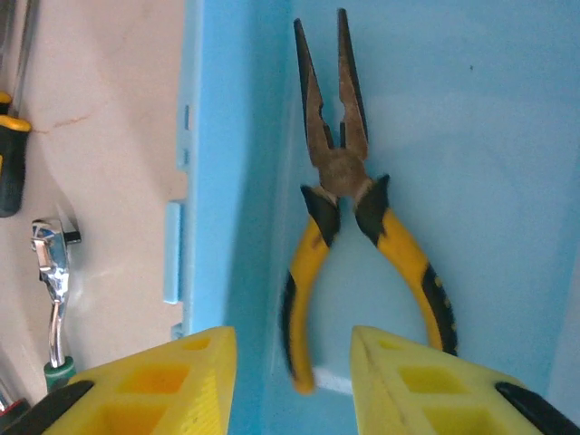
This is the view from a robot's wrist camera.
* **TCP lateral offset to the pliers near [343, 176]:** 20 mm right.
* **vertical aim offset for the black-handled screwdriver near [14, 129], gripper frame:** 26 mm up.
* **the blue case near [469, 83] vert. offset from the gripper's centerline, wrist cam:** 57 mm up.
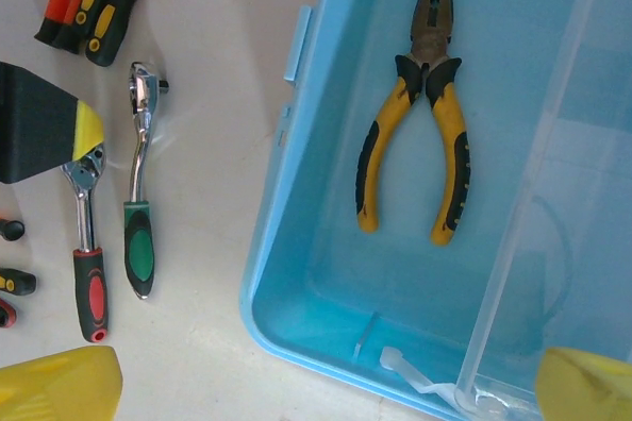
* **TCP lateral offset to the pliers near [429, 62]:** 53 mm right.
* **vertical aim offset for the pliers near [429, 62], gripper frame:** 48 mm up.
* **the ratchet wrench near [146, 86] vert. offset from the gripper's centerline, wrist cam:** 30 mm up.
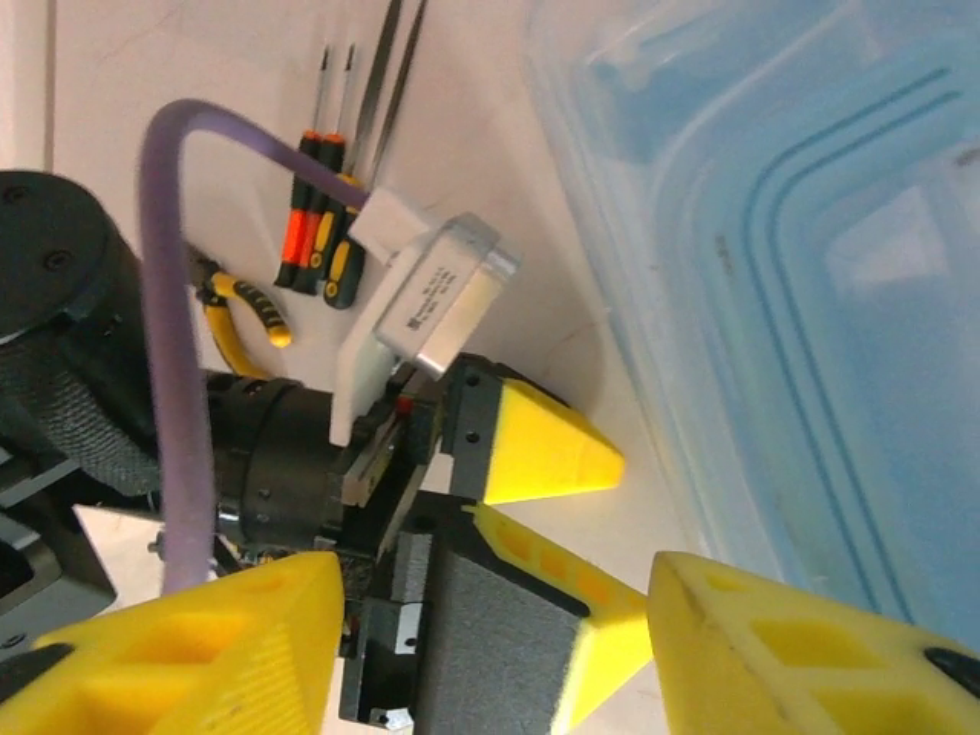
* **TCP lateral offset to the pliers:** 192 mm left.
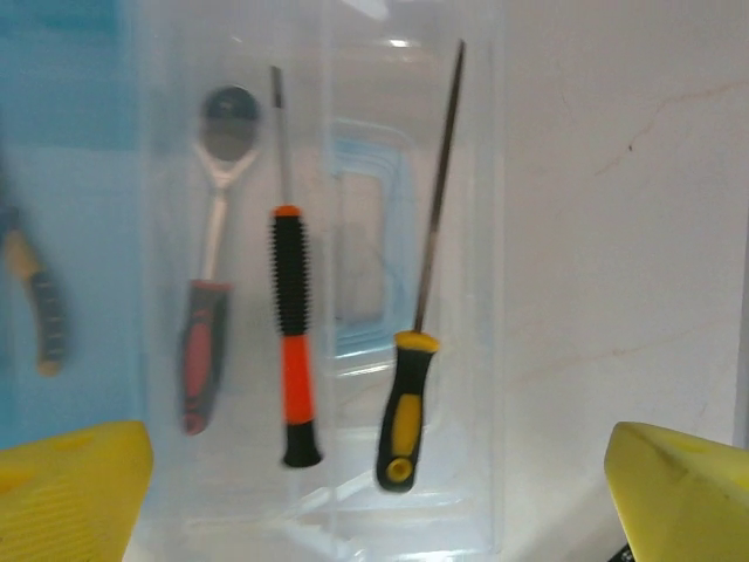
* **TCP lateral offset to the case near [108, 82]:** 156 mm left.
